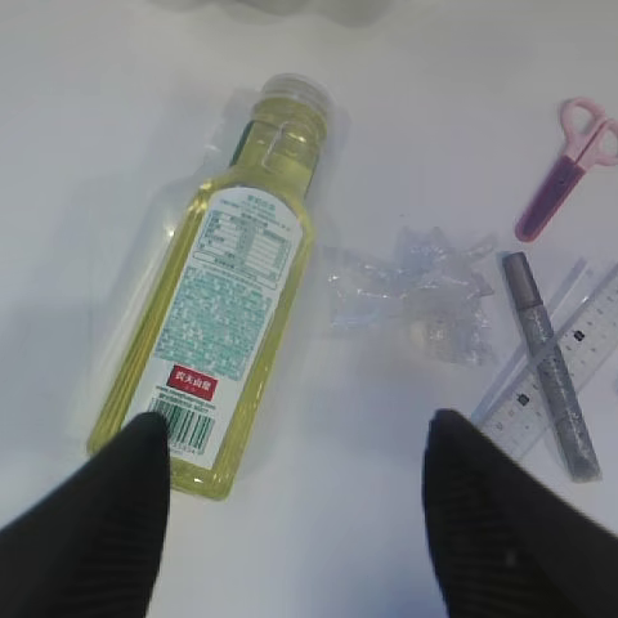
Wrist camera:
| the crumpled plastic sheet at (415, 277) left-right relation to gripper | Right |
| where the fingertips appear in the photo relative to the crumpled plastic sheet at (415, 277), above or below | Below |
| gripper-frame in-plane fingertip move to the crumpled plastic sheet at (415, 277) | Right by 6.8 cm, down by 4.6 cm |
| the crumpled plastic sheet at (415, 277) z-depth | 35.5 cm |
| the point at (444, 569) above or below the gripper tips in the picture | Below |
